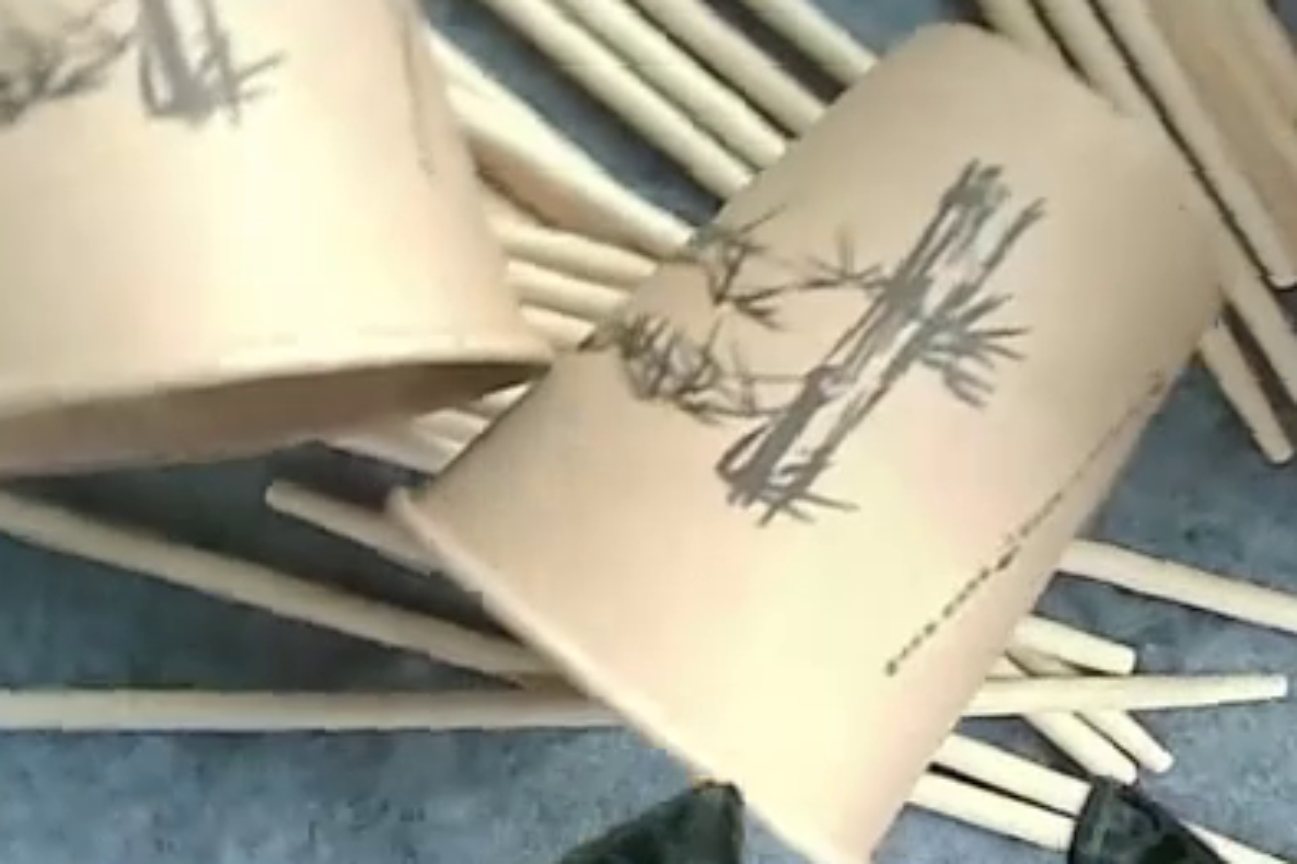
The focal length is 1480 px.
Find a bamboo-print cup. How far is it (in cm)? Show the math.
Position in the image: (848, 454)
Endpoints: (617, 711), (1086, 94)
Apparent size = √((1086 − 617)² + (711 − 94)²) = 775 px
True size ≈ 8.6 cm
Distance from the camera = focal length × true size ÷ apparent size = 1480 × 8.6 ÷ 775 = 16.4 cm
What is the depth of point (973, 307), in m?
0.16
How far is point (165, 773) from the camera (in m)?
0.22
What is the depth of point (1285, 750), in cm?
24.7
